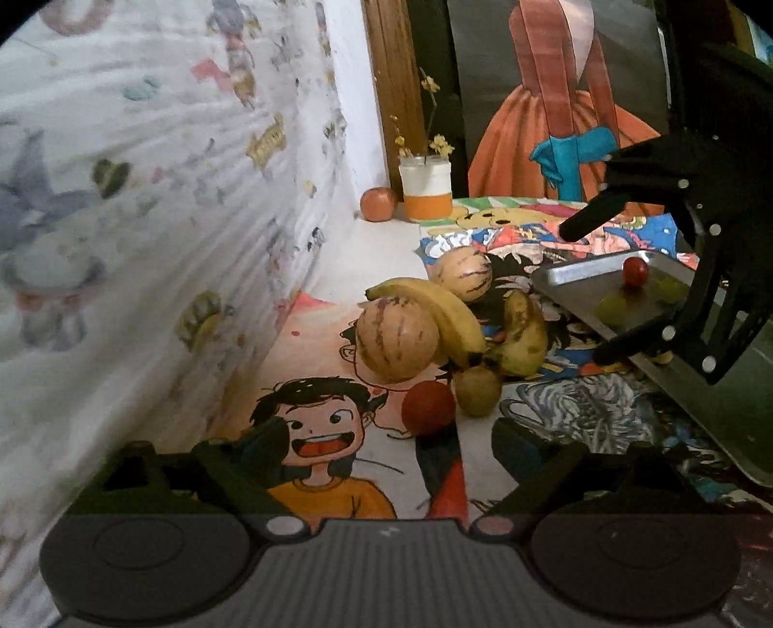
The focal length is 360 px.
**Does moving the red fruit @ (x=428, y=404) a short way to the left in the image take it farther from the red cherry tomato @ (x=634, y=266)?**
yes

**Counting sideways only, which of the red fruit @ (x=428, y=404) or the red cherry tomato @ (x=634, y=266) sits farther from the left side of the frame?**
the red cherry tomato

